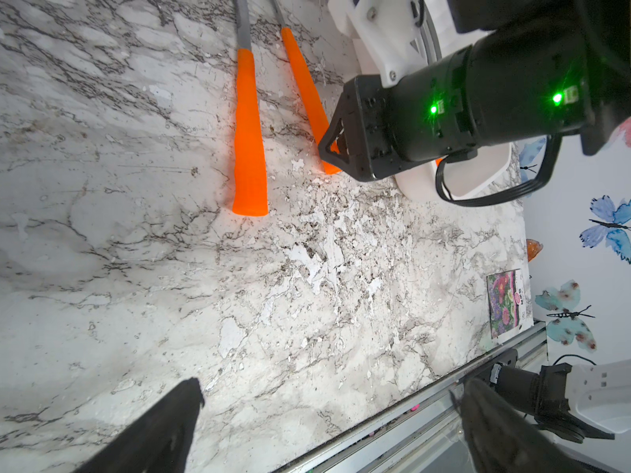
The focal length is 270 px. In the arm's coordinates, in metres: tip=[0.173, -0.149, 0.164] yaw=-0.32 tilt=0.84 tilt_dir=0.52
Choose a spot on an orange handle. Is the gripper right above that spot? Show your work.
Orange handle: at (249, 204)
Going straight down, the gripper lands at: (212, 325)
Offset right in the image ≈ 0.021 m
Offset up in the image ≈ 0.095 m
Image right, in the arm's axes = (cos(yaw), sin(yaw)) = (cos(-0.32), sin(-0.32)) = (0.949, -0.315)
Image up, in the arm's axes = (-sin(yaw), cos(yaw)) = (0.315, 0.949)
Move = offset right × image right + offset up × image up = 0.021 × (0.949, -0.315) + 0.095 × (0.315, 0.949) = (0.050, 0.084) m
New position = tip + move = (0.173, -0.149) + (0.050, 0.084) = (0.223, -0.065) m
Length of the move = √(0.050² + 0.084²) = 0.098 m
Lined up (within 0.02 m)? 0.098 ≥ 0.02, so no
